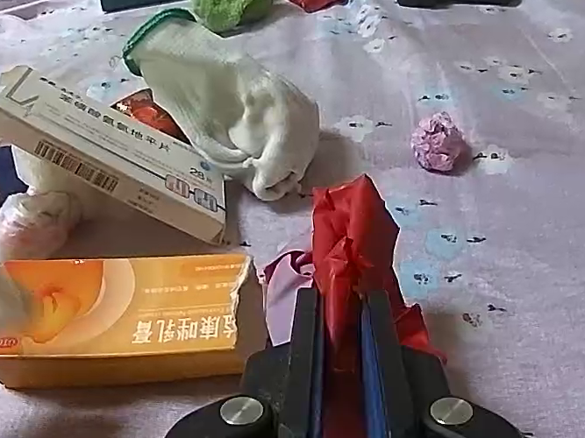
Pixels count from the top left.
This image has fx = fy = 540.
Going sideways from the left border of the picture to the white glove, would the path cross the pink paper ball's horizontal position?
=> no
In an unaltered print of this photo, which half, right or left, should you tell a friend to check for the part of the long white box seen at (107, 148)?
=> left
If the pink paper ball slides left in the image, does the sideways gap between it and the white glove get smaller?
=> yes
